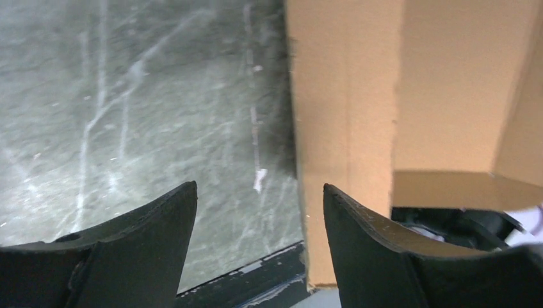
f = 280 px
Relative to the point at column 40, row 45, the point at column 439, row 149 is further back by 124 mm.
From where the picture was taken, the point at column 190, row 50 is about 262 mm away.
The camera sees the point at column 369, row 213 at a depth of 101 mm.
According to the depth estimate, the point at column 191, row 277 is 340 mm from the camera.
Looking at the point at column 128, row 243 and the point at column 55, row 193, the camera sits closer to the point at column 128, row 243.
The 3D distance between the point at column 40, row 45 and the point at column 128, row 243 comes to 216 mm.
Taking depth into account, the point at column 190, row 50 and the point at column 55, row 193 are 176 mm apart.
